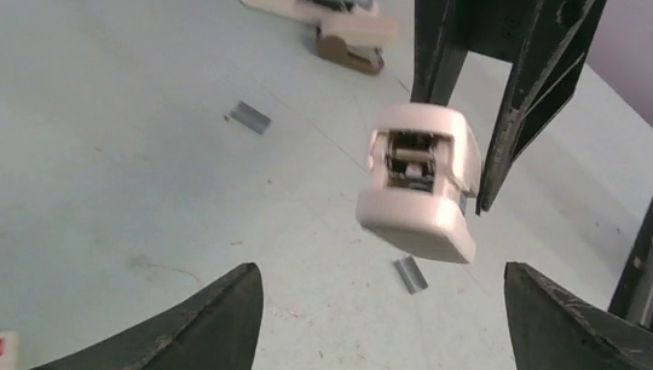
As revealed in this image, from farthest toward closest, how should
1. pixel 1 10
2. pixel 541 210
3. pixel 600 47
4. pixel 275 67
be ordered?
pixel 600 47, pixel 541 210, pixel 275 67, pixel 1 10

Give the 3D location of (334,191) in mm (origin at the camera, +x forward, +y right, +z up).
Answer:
(377, 7, -5)

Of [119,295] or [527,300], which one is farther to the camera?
[119,295]

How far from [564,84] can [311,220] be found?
18.8cm

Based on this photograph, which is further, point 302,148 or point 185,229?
point 302,148

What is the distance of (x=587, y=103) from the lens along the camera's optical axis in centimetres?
60.3

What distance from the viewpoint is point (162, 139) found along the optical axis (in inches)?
13.64

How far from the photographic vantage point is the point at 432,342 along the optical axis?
0.337 meters

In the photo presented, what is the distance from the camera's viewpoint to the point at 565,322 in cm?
9.3

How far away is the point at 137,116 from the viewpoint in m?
0.348

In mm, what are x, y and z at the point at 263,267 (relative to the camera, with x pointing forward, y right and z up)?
(322, -38, -51)

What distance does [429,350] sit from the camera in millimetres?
334

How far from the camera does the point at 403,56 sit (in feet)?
1.645

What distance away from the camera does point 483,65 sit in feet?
1.813

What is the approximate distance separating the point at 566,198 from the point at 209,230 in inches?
13.55

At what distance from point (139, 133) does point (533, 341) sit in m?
0.289

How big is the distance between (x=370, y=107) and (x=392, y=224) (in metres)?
0.313

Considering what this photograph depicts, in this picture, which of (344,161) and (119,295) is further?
(344,161)

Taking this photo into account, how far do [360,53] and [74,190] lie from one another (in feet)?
0.834

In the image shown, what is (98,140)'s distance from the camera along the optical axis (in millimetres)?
329

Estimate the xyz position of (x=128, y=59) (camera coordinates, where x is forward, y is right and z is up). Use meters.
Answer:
(0.371, -0.131, 0.083)

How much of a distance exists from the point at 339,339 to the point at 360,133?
174mm

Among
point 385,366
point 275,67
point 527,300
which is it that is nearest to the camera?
point 527,300
